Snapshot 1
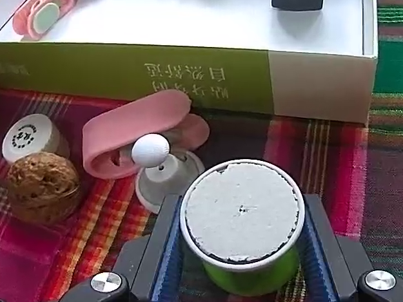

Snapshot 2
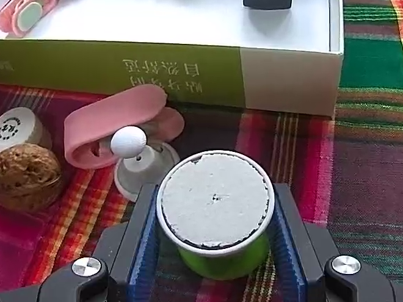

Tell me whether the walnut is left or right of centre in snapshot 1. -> Left
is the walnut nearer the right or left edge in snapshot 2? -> Left
